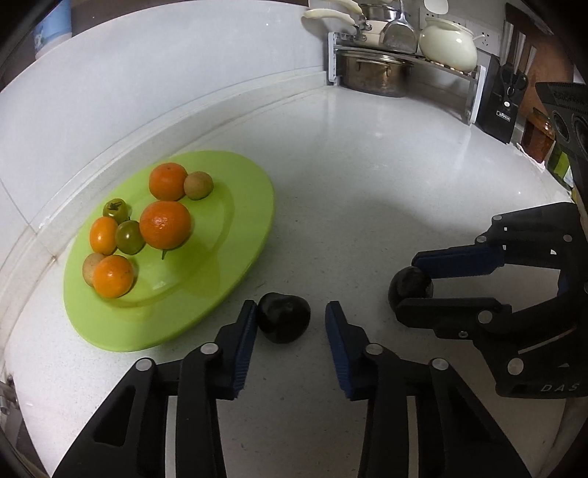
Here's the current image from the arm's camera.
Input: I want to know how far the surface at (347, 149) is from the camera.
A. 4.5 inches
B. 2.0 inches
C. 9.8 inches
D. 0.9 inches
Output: C.
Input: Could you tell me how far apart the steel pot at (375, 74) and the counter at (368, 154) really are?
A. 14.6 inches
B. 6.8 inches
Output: A.
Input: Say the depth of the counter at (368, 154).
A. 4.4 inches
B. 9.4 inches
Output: B.
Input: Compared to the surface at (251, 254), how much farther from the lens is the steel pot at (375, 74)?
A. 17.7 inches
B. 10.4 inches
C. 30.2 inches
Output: B.
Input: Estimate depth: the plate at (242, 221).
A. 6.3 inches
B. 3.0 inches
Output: A.
